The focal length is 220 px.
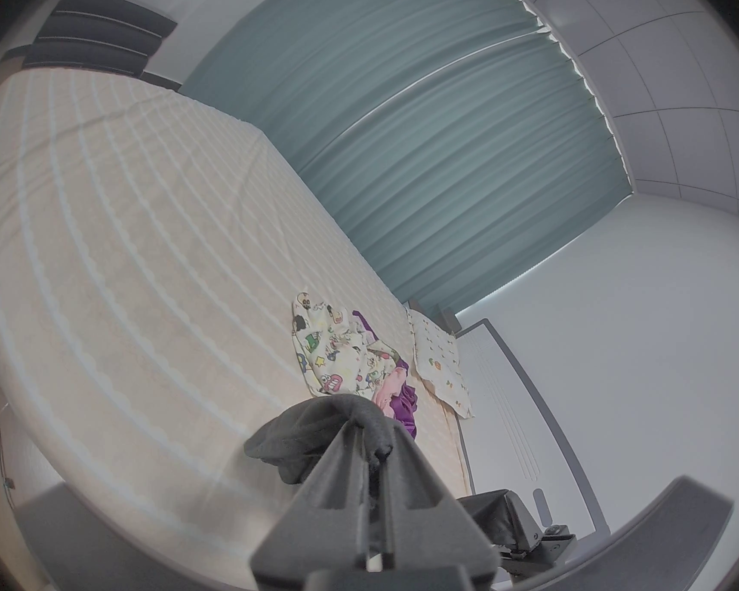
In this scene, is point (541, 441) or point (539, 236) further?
point (539, 236)

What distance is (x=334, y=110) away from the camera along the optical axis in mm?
1346

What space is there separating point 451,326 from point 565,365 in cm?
87.8

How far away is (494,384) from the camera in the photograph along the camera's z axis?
1049 millimetres

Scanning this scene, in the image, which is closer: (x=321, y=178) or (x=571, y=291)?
(x=571, y=291)

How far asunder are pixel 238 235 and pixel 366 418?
0.552 meters

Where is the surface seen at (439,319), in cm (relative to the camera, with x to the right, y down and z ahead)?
(58.1, 19.4, 179.3)

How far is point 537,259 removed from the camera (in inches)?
63.59

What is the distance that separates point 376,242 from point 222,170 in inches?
49.58

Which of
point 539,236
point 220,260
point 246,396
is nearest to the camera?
point 246,396

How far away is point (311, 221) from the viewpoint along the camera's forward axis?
98.3cm

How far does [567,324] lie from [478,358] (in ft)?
1.882

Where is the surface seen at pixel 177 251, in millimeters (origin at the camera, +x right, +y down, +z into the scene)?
(-339, -81, 318)

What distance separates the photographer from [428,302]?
6.168 feet

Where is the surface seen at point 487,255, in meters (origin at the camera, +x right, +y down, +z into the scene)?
(0.948, -0.332, 1.664)

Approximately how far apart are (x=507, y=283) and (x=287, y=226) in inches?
68.76

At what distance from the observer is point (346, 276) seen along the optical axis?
37.92 inches

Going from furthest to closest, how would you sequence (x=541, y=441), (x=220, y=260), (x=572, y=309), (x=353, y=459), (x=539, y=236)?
(x=539, y=236)
(x=572, y=309)
(x=541, y=441)
(x=220, y=260)
(x=353, y=459)

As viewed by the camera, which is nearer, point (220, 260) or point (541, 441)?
point (220, 260)

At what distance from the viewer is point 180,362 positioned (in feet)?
0.782

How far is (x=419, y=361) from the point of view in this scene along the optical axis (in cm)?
99.8

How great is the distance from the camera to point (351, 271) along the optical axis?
1.050m

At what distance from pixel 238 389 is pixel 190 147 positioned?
0.685m
